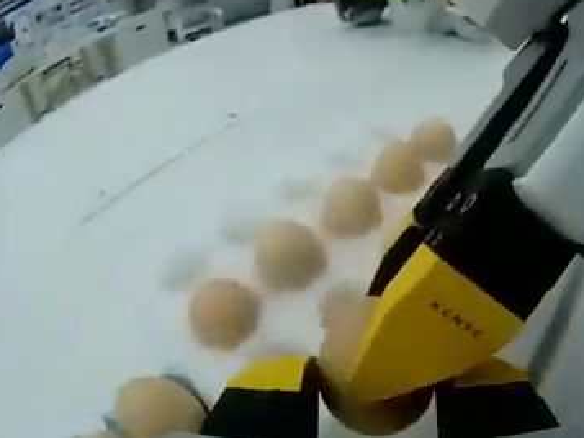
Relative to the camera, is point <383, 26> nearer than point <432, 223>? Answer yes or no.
no
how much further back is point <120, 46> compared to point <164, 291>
1930mm
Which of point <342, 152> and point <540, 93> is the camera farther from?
point <342, 152>
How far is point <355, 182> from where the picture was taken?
227mm
